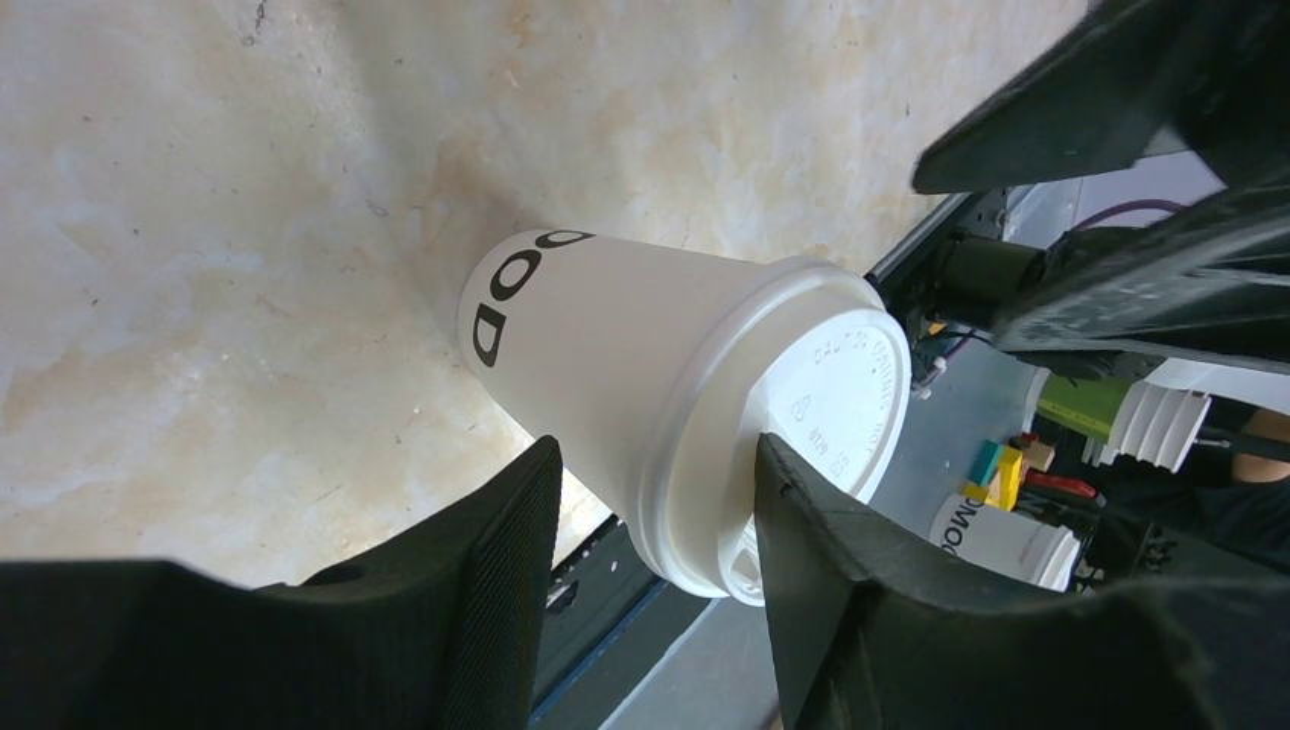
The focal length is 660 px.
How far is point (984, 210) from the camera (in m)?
0.498
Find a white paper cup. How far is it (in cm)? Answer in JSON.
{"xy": [651, 350], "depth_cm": 14.5}
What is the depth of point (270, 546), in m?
0.198
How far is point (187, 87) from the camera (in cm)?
14.8
